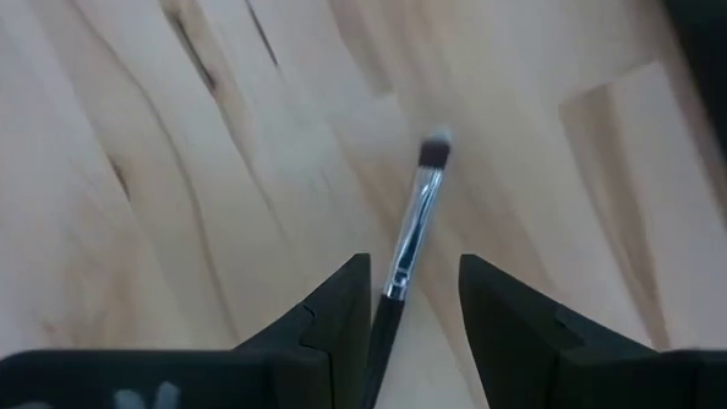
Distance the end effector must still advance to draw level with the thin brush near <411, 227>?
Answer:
1.8 cm
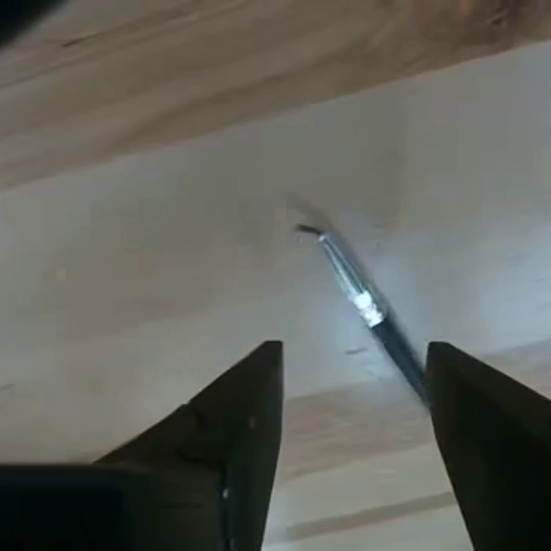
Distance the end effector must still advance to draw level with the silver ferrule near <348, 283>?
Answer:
1.9 cm
